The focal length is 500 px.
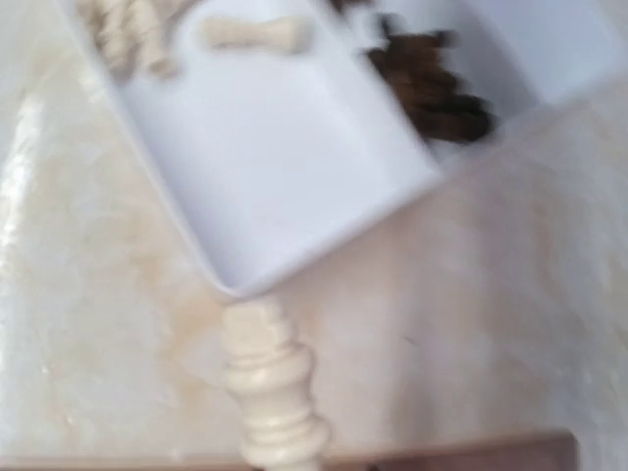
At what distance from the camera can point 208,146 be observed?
8.77 inches

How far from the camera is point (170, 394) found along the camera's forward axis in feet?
0.643

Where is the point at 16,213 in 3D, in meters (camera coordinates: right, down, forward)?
(-0.128, -0.010, 0.199)

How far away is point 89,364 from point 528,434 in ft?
0.669

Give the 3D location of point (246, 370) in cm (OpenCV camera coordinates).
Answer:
(-1.0, 2.2, 8.1)

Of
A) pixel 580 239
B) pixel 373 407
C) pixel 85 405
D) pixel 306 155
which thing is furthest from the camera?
pixel 580 239

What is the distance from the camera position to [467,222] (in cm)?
24.5

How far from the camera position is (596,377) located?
0.239 metres

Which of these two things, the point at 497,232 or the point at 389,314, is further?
the point at 497,232

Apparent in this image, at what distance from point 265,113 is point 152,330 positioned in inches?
4.38

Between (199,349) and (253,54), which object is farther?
(253,54)

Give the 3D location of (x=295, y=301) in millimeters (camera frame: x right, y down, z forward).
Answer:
(-6, 29, 217)

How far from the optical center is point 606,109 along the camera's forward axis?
0.289m

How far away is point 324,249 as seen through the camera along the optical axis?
8.75 inches

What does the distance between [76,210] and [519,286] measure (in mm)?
214

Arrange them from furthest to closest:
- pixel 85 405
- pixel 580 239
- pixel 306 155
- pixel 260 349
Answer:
pixel 580 239, pixel 306 155, pixel 85 405, pixel 260 349

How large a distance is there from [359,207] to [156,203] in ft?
0.301

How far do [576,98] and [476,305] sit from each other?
0.510 feet

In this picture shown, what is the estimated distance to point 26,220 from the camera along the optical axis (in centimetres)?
20.0

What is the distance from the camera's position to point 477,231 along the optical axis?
0.245 m

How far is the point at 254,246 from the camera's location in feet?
0.710

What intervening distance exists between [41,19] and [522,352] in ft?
0.957

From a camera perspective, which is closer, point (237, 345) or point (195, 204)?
point (237, 345)
